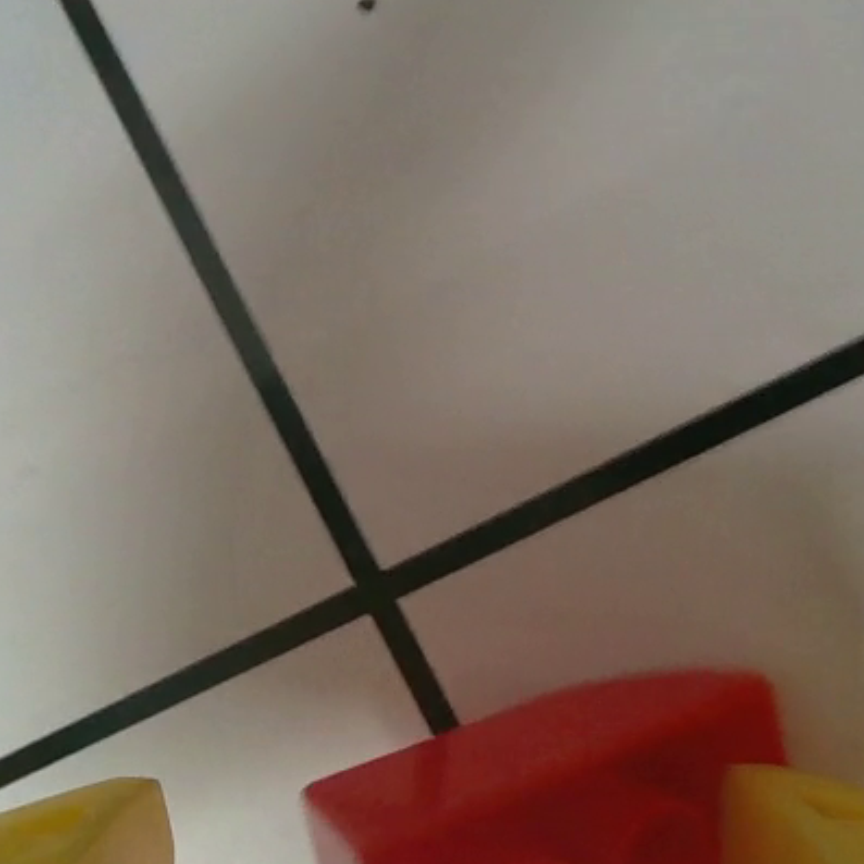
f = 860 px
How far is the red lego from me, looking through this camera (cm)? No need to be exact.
8 centimeters
